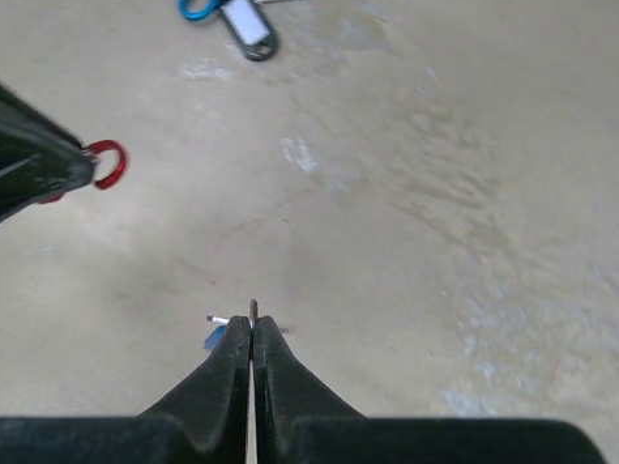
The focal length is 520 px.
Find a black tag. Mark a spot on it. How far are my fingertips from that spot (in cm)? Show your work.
Where the fingertips would meet: pixel (251, 326), depth ~ 15.0 cm
Black tag: pixel (256, 37), depth ~ 29.0 cm
Ahead = object depth - fingertip depth = 29.0 - 15.0 = 14.0 cm
Right of the fingertips ~ 0.2 cm
Down from the fingertips ~ -14.9 cm
Total distance = sqrt(ahead**2 + right**2 + down**2) = sqrt(14.0**2 + 0.2**2 + (-14.9)**2) = 20.4 cm
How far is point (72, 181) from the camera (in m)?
0.207
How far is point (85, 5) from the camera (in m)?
0.309
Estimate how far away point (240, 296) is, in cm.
27.2
